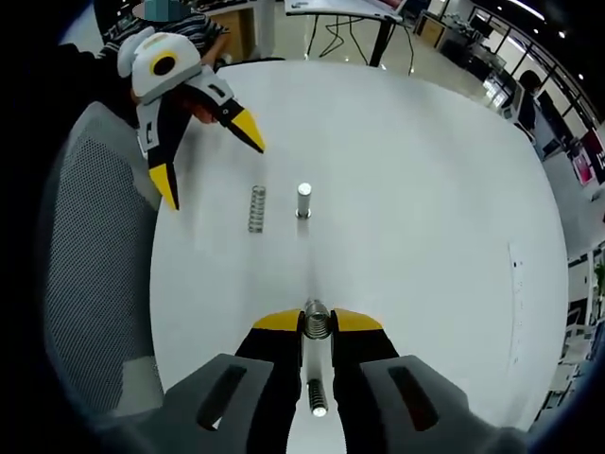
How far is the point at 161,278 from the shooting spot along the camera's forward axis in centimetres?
19.0

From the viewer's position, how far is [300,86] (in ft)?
1.021

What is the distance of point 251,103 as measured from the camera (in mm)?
289

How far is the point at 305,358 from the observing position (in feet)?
0.570

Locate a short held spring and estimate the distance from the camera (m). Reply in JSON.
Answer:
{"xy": [317, 323], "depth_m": 0.109}

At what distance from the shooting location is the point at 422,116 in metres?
0.309

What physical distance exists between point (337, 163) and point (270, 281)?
168 millimetres

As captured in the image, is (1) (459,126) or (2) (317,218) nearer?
(2) (317,218)

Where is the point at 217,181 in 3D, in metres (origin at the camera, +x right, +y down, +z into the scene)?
(-0.119, -0.056, 0.236)

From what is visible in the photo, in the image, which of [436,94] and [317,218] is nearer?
[317,218]

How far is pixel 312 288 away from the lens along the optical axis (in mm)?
200

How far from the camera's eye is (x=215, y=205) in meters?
0.225

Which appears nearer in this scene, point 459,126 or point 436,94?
point 459,126

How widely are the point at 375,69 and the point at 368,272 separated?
18.32 inches

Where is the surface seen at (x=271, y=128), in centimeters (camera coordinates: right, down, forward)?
(-5.6, -14.2, 26.9)

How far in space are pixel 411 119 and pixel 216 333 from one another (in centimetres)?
44.5

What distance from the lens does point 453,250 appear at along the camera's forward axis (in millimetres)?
223

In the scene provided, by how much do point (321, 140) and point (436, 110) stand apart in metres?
0.303
